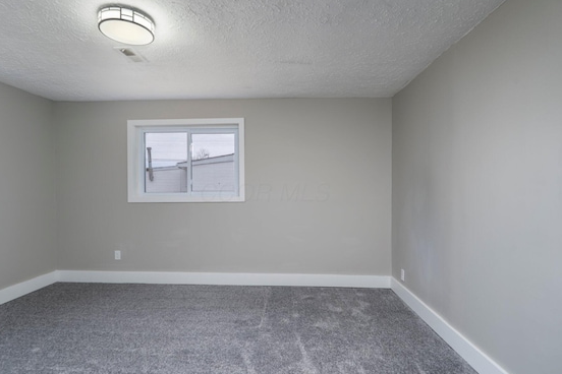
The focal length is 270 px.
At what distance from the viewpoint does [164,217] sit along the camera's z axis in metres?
3.41

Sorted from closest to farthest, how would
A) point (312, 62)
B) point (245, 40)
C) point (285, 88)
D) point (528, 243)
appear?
point (528, 243) → point (245, 40) → point (312, 62) → point (285, 88)

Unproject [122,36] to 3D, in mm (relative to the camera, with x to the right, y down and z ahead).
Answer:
(-1046, -992, 1721)

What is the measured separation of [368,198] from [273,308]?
1737mm

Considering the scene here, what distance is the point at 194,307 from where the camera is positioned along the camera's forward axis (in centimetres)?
272

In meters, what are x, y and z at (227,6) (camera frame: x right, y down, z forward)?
(-0.33, -1.10, 1.64)

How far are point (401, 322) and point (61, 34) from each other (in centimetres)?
363

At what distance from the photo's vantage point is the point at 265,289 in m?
3.24

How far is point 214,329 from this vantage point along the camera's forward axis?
90.8 inches

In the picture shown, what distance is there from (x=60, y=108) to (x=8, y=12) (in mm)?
2132

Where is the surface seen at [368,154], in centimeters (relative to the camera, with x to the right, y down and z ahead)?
(107, -39, 342)

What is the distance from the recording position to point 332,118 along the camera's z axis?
3.42 meters

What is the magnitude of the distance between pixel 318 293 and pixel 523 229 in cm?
209

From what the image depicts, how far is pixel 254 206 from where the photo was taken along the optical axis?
3415 millimetres

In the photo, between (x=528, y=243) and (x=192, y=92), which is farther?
(x=192, y=92)

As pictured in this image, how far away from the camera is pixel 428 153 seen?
8.41 ft

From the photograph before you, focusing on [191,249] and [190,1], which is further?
[191,249]

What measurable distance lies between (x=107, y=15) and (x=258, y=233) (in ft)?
8.42

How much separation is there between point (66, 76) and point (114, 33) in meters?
1.42

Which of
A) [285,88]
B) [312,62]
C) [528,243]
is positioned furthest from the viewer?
[285,88]

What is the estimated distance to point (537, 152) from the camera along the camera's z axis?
4.89ft

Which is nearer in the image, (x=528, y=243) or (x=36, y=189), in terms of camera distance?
(x=528, y=243)

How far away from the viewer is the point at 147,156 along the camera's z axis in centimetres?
355
